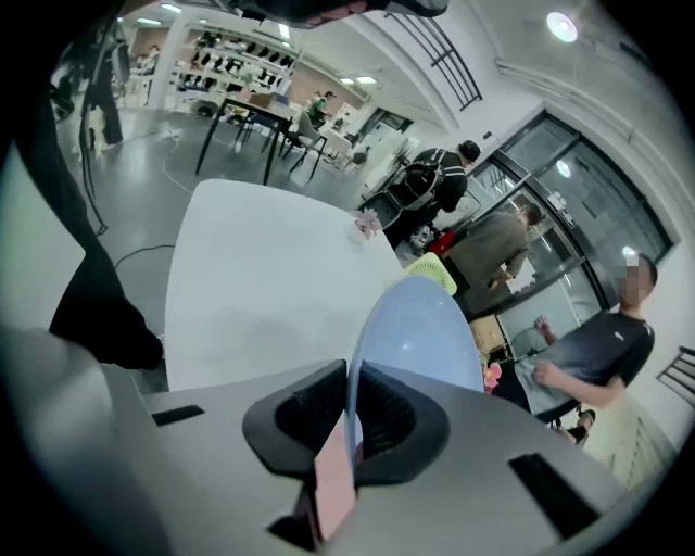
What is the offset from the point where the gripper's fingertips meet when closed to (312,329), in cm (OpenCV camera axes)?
(-5.6, 2.1, 14.3)

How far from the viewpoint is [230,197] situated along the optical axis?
27.3 centimetres

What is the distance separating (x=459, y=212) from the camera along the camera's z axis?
2760 millimetres

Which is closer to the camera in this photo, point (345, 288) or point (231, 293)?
point (231, 293)

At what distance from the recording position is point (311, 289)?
0.946 feet

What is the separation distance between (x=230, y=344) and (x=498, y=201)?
4.060 m

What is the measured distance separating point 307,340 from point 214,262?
183 mm

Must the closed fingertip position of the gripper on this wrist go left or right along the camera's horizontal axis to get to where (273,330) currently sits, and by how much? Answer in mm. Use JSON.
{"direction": "left", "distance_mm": 103}

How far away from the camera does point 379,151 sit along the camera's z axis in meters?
4.076

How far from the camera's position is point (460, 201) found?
2576 millimetres

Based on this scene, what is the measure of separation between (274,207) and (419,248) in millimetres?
3401

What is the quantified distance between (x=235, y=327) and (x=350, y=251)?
0.312 m

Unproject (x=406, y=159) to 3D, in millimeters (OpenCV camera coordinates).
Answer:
(1051, -2391, 2689)

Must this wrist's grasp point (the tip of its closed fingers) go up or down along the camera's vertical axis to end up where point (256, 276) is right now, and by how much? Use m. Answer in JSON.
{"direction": "up", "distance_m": 0.062}

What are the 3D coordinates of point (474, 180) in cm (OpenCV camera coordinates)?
(264.7, -221.3, 278.5)

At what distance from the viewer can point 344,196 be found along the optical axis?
2919 mm

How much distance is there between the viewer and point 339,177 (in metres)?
3.407

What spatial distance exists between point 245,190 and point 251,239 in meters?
0.154

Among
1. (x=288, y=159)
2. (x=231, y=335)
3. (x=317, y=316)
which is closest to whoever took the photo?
(x=231, y=335)

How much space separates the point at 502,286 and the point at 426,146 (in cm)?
381.7

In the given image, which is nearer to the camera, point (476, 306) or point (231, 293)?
point (231, 293)

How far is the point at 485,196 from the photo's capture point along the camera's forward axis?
259.9 cm

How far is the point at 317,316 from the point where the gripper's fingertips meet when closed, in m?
0.169

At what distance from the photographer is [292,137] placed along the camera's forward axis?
232.6cm

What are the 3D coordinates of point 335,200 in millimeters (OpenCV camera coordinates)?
(-290, -1360, 2570)

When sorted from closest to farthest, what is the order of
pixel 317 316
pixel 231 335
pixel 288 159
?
pixel 231 335, pixel 317 316, pixel 288 159

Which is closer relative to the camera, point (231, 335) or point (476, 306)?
point (231, 335)
